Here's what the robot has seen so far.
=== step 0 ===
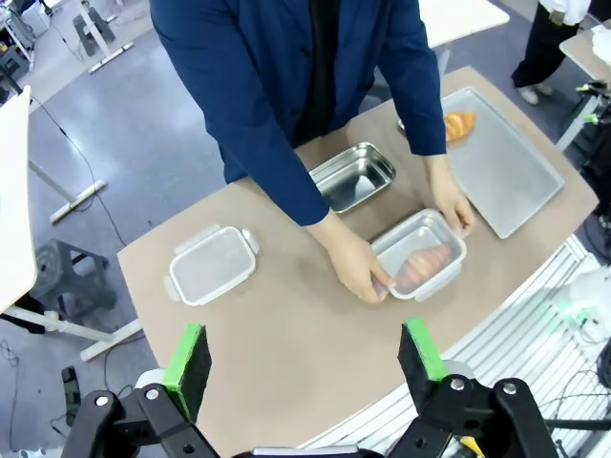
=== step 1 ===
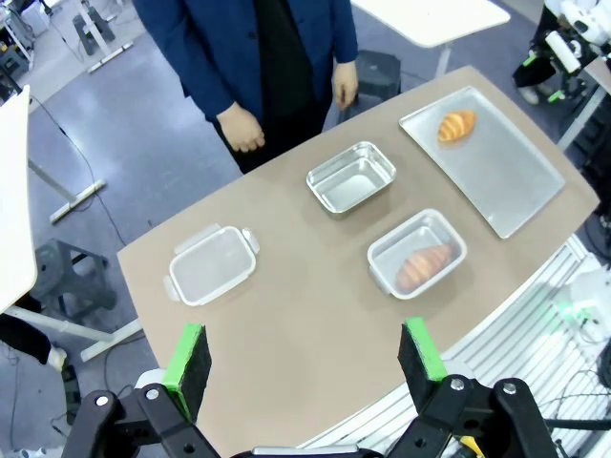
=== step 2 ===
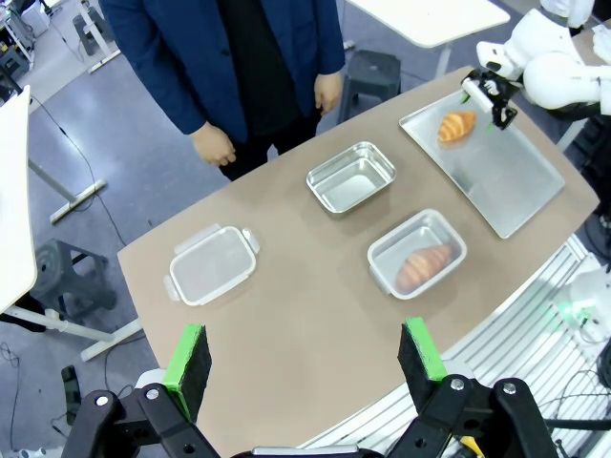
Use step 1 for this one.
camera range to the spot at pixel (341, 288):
0.71 metres
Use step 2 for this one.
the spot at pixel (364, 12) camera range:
2.48 metres
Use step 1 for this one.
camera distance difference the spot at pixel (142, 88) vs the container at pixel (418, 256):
1.65 metres
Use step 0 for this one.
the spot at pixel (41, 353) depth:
1.58 metres
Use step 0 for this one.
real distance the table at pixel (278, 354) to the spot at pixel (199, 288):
0.23 metres
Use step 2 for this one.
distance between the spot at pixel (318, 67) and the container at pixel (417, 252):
0.52 metres
